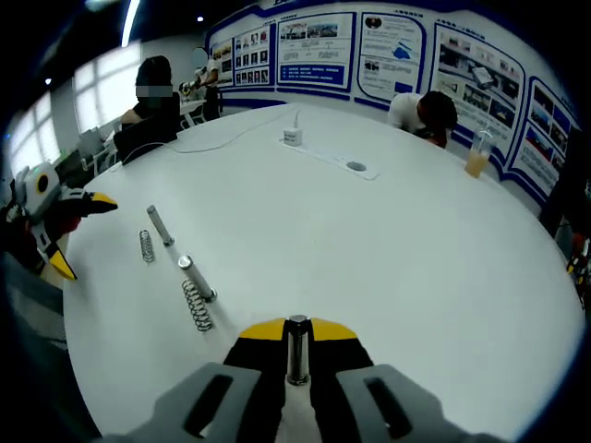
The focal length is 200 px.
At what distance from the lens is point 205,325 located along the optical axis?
0.145m

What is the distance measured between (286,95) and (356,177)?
8.520 ft

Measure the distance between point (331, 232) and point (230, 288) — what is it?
134 millimetres

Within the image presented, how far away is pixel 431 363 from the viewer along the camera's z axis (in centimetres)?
11.6

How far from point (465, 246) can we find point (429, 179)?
208mm

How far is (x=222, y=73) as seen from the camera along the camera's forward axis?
2.716 metres

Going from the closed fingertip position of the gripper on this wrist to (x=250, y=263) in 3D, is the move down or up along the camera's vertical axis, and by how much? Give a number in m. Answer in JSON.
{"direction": "up", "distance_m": 0.024}

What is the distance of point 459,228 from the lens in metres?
0.252

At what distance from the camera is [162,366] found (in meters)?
0.107

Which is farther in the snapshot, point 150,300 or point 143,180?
point 143,180

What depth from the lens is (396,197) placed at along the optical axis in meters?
0.301

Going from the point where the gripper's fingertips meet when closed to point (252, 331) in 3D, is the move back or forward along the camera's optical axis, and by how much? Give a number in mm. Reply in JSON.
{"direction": "back", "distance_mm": 42}

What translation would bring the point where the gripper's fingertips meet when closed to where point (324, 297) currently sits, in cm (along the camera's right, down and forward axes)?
(2.0, 0.4, 4.8)

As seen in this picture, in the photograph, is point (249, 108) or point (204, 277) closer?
point (204, 277)

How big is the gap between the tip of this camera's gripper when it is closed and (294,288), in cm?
5.5

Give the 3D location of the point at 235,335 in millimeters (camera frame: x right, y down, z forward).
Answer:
(-54, 92, 143)

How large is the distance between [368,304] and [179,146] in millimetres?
619

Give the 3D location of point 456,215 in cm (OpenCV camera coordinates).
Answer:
(29.6, -2.3, 27.6)

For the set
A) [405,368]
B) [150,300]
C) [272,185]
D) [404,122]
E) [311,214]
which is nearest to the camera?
[405,368]

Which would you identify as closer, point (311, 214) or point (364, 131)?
point (311, 214)

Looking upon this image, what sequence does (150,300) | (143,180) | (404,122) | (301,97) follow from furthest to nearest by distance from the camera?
(301,97), (404,122), (143,180), (150,300)

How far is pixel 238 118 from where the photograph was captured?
678 millimetres

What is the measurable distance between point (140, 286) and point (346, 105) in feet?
7.622

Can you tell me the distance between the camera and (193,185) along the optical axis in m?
0.307

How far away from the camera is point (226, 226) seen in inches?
9.30

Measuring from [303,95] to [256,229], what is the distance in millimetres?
2533

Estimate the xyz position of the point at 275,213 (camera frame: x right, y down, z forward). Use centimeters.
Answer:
(-3.0, -1.9, 25.7)
